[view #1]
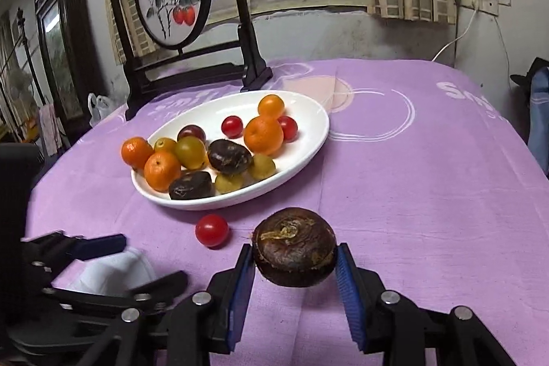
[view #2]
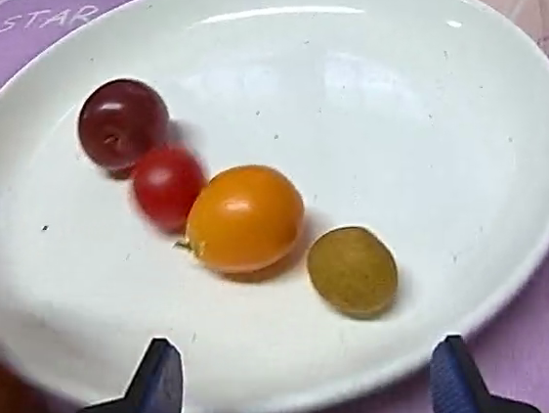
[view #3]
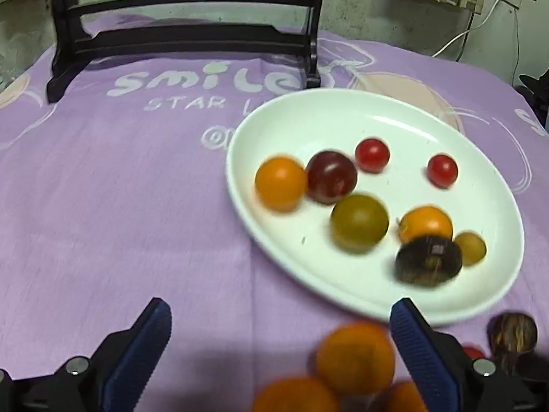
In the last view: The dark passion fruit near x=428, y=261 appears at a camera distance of 0.18 m.
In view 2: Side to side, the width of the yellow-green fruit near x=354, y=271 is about 0.03 m.
